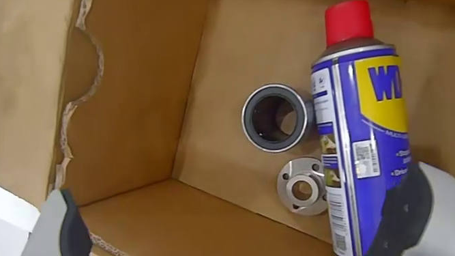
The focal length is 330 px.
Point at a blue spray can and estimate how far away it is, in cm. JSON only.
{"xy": [363, 132], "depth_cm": 22.5}
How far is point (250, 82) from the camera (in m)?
0.318
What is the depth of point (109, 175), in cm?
28.7
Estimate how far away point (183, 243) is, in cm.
25.9
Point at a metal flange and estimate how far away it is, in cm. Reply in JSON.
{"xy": [302, 186], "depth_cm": 31.0}
